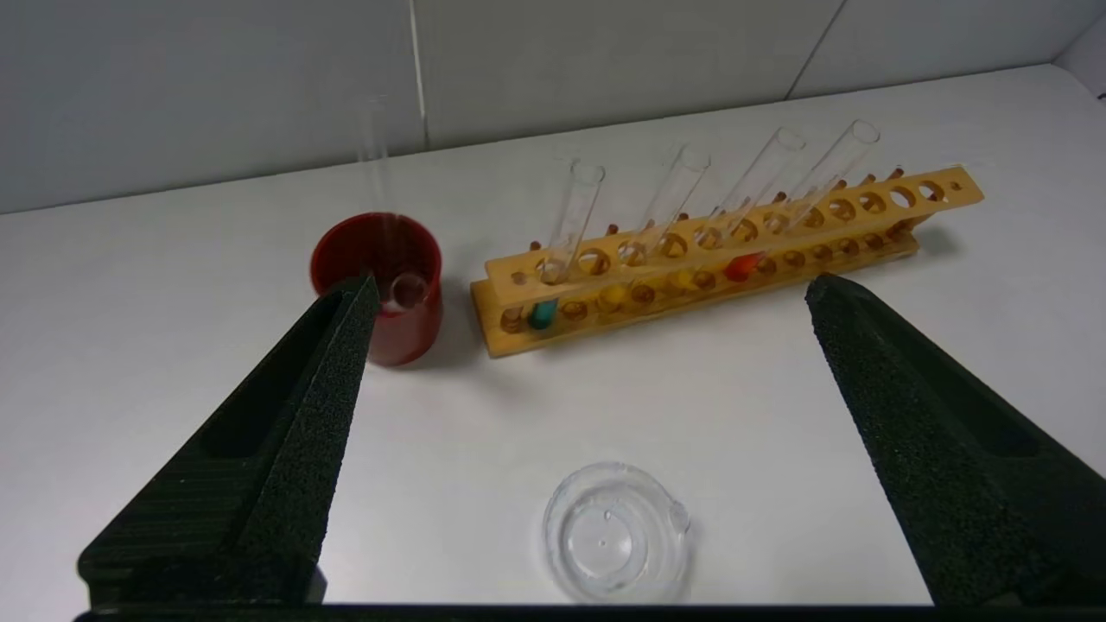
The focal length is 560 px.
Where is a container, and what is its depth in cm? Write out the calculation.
Position in the image: (614, 540)
Edges: (542, 531), (690, 534)
Size in pixels = sqrt((690 - 542)^2 + (534 - 531)^2) = 148 px
True size ≈ 10.4 cm
Depth = focal length * true size / size in pixels = 560 * 10.4 / 148 = 39.4 cm
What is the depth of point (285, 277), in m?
0.451
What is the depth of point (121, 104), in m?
0.404
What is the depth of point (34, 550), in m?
0.343
